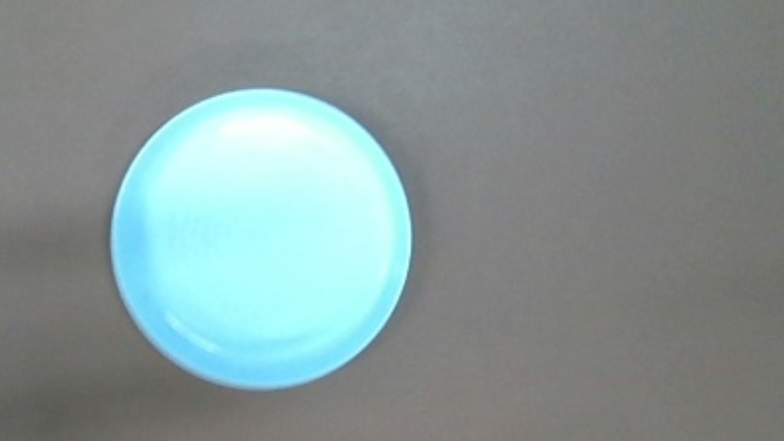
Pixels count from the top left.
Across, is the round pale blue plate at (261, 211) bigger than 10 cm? yes
